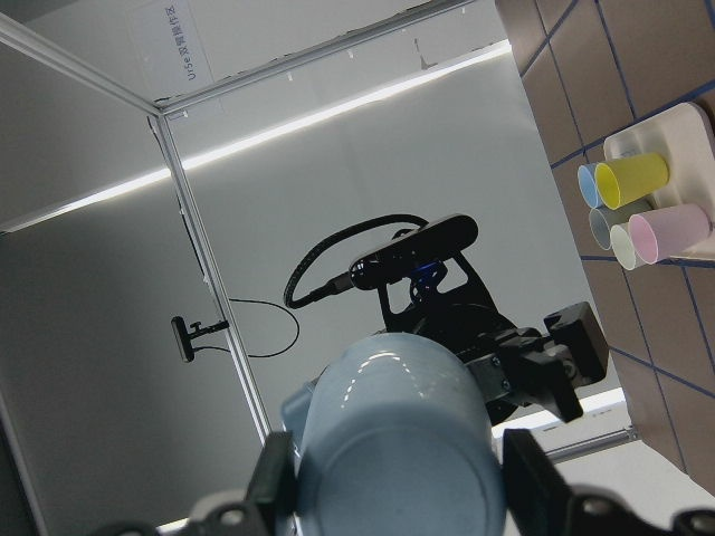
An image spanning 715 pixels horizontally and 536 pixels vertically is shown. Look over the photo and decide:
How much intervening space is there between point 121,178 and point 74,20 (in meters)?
0.879

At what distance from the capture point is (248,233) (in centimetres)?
262.7

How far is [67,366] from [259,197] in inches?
53.06

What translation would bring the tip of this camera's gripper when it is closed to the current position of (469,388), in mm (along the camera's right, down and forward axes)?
(25, -18, 12)

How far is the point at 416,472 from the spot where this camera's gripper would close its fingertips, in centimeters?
1.8

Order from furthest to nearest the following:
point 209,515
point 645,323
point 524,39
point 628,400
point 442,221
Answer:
point 628,400, point 524,39, point 645,323, point 442,221, point 209,515

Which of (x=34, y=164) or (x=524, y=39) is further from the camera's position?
(x=34, y=164)

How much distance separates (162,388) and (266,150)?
4.333 feet

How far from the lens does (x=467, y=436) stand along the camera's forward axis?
0.473ft

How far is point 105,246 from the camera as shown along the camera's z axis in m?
2.655

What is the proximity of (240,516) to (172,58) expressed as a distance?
2.929 metres

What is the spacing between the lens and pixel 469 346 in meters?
0.298

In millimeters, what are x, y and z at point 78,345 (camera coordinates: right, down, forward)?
(-1459, 403, 2694)

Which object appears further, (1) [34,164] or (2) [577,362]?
(1) [34,164]

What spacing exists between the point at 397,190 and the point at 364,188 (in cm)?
15.9

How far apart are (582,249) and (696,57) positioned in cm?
68.3

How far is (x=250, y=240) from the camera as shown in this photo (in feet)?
8.618

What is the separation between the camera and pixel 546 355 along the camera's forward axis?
224 millimetres

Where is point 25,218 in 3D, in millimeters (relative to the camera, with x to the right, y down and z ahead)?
(-1738, -259, 2688)

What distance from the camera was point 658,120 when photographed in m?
0.762

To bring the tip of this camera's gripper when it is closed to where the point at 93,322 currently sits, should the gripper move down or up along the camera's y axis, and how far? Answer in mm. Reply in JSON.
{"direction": "down", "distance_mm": 221}

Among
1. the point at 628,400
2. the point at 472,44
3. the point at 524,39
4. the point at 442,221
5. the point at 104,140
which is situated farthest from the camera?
the point at 104,140

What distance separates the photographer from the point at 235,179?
262.0 cm

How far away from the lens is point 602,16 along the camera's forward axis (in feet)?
2.696

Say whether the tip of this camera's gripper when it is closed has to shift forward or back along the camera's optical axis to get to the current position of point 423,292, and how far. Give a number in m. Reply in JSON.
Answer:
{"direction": "forward", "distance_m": 0.174}

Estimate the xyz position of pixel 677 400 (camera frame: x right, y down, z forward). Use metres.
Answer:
(0.625, 0.260, 1.018)

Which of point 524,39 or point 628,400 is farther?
point 628,400
